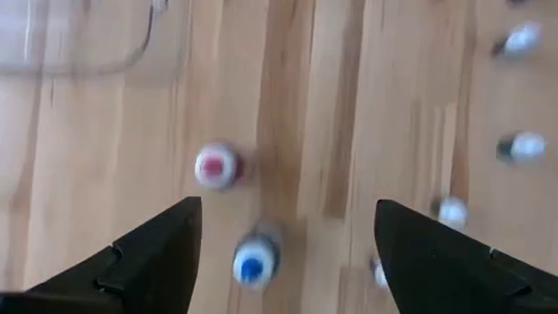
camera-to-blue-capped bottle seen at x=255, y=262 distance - 26.2 cm
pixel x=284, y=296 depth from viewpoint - 35.8 cm
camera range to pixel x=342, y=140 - 35.6 cm
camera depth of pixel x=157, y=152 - 36.7 cm
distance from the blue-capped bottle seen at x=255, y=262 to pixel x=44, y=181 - 25.2 cm
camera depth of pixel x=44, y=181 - 37.6 cm
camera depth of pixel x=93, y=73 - 37.2 cm
